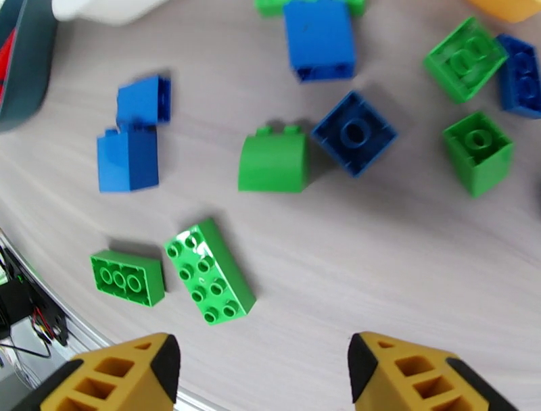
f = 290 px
Someone who gets it wrong says the green studded plastic brick at x=201, y=259 is on which side of the gripper in the camera view, right or left?
Answer:
Right.
To guide a person at the camera from the blue brick at x=354, y=133 to the green studded plastic brick at x=201, y=259, do I say go left or right?
Answer:
Left.
Hit the blue brick at x=354, y=133 sideways toward the nearest side edge of the frame. Which way is that, left or right?
Answer:
Right.
